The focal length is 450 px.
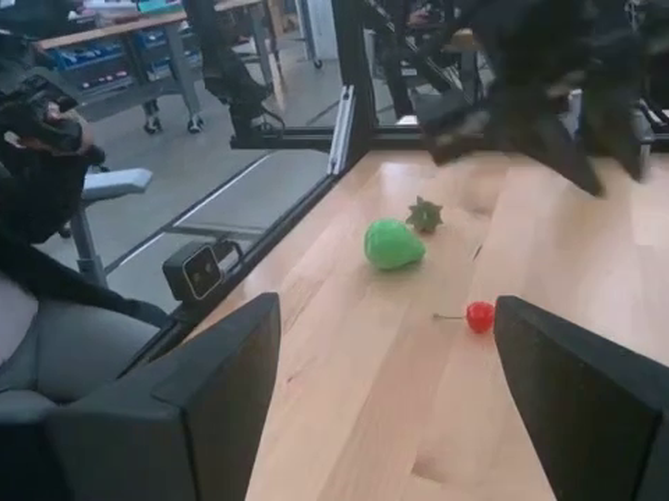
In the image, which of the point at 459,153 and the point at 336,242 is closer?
the point at 459,153

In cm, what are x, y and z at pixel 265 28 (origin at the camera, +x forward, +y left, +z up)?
(486.6, 74.1, 240.2)

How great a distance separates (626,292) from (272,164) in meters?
3.143

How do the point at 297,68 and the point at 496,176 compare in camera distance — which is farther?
the point at 297,68

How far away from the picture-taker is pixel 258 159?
138.46 inches

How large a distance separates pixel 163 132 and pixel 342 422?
4.762 meters

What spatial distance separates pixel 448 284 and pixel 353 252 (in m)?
0.120

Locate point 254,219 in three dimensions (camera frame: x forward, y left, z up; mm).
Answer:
(2590, 453, 179)

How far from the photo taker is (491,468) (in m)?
0.268

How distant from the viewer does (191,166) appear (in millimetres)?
3585

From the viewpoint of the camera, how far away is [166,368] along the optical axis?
0.067m

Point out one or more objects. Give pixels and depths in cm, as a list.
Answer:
- small red cherry (478, 316): 35.7 cm

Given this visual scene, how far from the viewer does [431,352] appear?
0.356 m

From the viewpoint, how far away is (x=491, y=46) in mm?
302

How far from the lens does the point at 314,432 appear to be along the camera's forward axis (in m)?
0.312

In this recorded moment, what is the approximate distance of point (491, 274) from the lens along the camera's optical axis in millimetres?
430

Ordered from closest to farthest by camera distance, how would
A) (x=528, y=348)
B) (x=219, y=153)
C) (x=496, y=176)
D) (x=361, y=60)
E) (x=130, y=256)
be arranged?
(x=528, y=348), (x=496, y=176), (x=361, y=60), (x=130, y=256), (x=219, y=153)

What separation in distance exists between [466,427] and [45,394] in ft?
1.831
